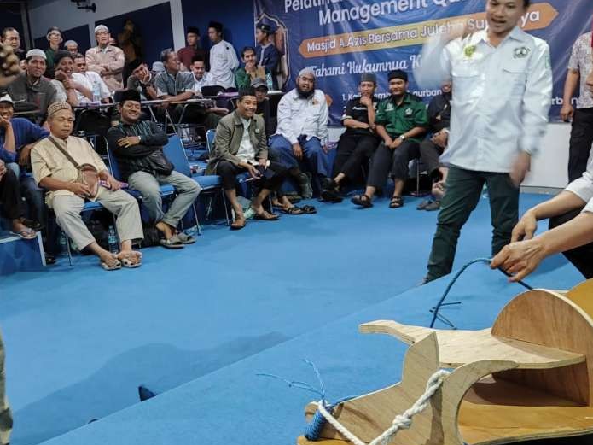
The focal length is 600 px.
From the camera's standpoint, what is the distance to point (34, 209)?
15.1 ft

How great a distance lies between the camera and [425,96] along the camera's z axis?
6863mm

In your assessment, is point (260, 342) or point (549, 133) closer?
point (260, 342)

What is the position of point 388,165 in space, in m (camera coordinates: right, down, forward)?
(0.96, -0.60, 6.35)

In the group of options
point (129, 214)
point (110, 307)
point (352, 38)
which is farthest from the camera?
point (352, 38)

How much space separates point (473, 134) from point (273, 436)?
1949 millimetres

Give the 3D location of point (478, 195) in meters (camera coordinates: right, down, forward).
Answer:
(0.91, -0.14, 3.09)

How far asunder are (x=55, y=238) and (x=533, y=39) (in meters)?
3.80

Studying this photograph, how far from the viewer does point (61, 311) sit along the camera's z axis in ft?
11.5

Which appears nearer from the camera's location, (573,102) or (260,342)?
(260,342)

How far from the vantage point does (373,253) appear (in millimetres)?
4368

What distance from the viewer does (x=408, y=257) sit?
4.22 m

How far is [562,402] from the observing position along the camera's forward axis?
1.07 m

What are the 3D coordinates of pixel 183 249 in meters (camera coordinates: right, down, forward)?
(-0.92, 0.22, 4.83)

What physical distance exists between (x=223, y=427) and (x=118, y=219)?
11.0ft

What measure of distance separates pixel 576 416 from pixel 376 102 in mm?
6149

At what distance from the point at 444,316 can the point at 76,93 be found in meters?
5.67

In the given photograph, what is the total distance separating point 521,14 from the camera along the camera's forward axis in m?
2.88

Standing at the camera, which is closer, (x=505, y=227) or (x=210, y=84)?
(x=505, y=227)

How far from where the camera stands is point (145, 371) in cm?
261

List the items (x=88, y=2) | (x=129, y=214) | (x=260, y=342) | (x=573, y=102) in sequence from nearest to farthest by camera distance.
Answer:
(x=260, y=342), (x=129, y=214), (x=573, y=102), (x=88, y=2)

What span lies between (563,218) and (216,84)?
23.2ft

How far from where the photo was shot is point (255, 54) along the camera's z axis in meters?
8.54
